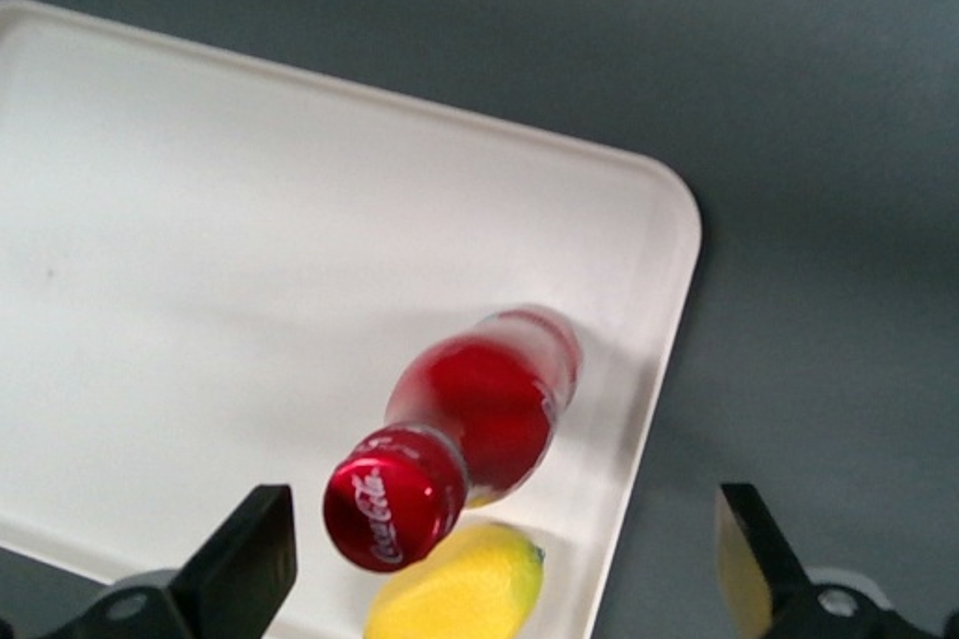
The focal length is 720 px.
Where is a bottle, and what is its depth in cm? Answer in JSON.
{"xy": [473, 408], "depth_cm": 20.6}
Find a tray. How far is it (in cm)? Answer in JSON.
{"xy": [205, 248], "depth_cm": 35.0}
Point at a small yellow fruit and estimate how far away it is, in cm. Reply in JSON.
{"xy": [453, 608], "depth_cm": 29.2}
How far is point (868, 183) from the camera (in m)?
0.313
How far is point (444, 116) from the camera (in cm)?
33.4
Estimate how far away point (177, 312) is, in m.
0.353
